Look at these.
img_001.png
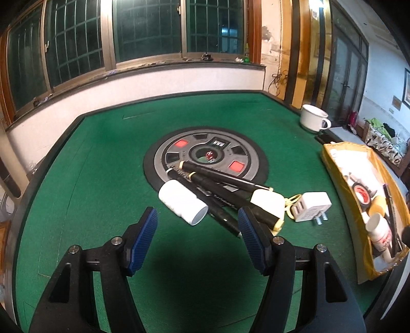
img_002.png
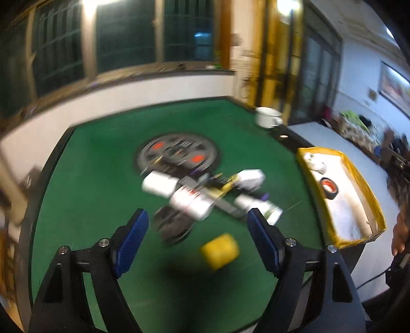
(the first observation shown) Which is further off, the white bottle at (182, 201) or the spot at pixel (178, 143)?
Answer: spot at pixel (178, 143)
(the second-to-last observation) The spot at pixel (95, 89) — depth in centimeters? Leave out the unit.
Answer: 93.4
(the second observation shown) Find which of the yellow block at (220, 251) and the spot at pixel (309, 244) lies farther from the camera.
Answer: spot at pixel (309, 244)
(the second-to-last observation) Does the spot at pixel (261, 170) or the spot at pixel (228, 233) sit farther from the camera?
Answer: spot at pixel (261, 170)
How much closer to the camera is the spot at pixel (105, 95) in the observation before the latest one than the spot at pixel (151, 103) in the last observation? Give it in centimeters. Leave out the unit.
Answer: 25.1
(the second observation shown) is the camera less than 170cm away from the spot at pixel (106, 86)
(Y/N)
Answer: Y
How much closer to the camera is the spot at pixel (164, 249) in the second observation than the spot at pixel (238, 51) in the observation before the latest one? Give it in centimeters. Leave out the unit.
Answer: 100.0
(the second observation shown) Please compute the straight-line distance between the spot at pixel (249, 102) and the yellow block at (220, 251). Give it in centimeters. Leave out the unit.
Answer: 183.5
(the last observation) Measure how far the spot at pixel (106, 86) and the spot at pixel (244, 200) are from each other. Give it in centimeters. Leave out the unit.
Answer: 128.5
